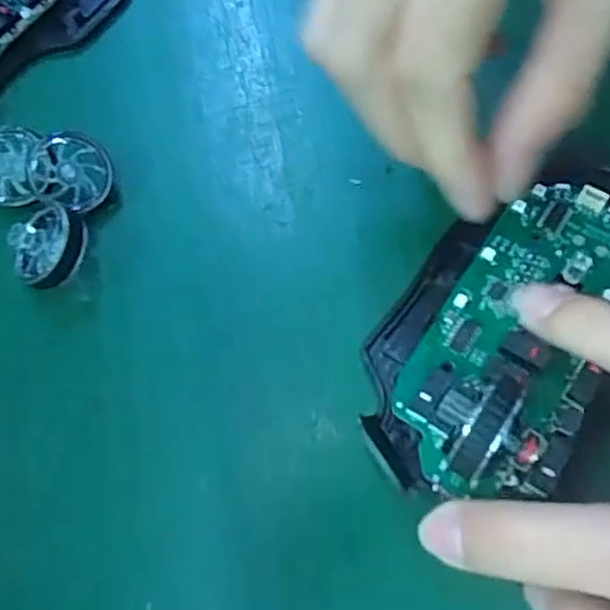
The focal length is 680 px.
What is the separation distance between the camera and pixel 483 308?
0.626ft

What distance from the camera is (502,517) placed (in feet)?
0.475

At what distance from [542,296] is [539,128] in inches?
1.69

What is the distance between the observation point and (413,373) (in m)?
0.185

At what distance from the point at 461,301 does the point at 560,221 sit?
4.0 centimetres

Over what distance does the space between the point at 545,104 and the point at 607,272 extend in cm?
5.7

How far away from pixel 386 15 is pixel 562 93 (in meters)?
0.046

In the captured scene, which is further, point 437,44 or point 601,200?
point 601,200

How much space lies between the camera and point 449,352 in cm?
18.6

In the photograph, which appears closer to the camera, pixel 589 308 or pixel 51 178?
pixel 589 308

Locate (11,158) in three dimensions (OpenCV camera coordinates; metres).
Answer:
(-0.096, -0.048, 0.222)

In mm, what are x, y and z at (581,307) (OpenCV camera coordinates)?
(68, 1, 167)

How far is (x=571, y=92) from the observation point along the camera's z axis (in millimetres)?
160

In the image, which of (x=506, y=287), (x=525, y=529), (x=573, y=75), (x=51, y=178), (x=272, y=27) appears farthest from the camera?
(x=272, y=27)

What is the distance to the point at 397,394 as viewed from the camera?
0.600 ft

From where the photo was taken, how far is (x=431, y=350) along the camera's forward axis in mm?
187

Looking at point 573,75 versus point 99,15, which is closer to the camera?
point 573,75

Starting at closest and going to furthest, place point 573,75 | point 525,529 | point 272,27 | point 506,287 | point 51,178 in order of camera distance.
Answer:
point 525,529
point 573,75
point 506,287
point 51,178
point 272,27

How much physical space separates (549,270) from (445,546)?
0.084 metres

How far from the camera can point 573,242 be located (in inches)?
7.71

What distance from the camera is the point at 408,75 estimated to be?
0.151 m

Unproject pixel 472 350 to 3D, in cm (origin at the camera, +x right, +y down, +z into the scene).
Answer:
(4.6, 1.2, 18.6)
